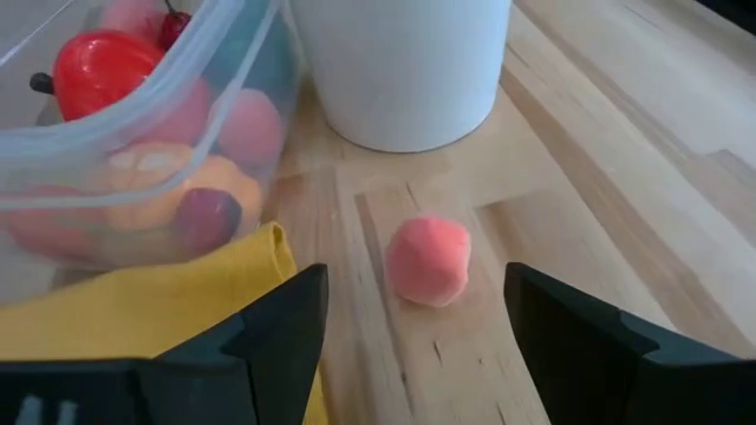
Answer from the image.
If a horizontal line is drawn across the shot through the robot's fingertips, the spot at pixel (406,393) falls below it.
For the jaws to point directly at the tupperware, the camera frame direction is up.
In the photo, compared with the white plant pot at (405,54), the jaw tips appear lower.
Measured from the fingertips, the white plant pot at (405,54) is 0.084 m away.
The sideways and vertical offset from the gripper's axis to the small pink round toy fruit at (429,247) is 0.004 m right and 0.001 m up.
